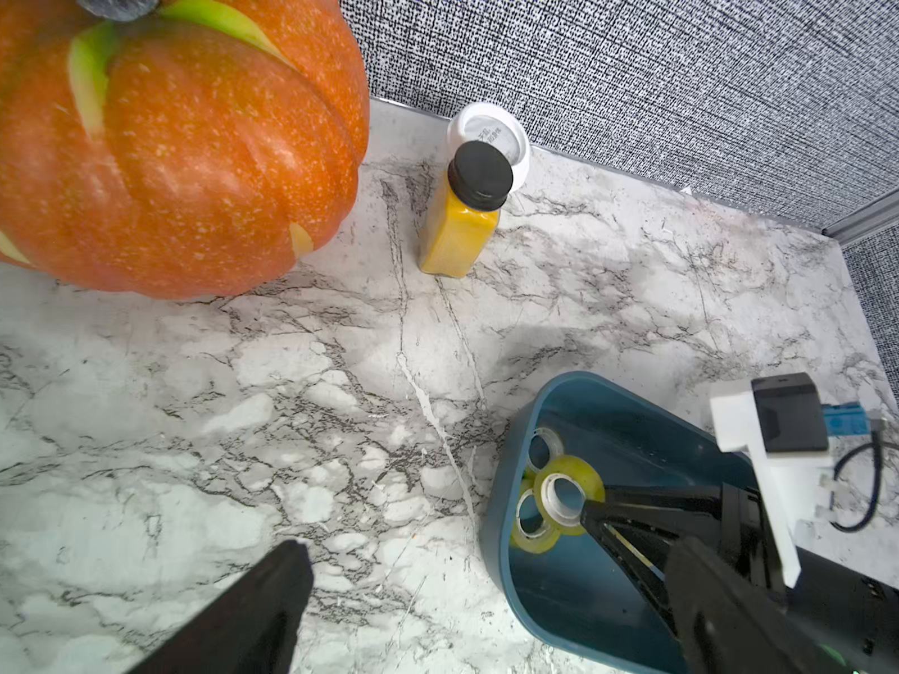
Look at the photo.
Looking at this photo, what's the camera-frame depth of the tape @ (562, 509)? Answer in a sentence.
Along the camera's viewing axis, the tape @ (562, 509) is 0.272 m out.

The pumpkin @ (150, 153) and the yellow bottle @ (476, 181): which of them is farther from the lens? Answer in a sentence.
Given the pumpkin @ (150, 153) and the yellow bottle @ (476, 181), the farther one from the lens is the yellow bottle.

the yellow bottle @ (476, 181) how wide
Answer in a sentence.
In reality, the yellow bottle @ (476, 181) is 0.046 m wide.

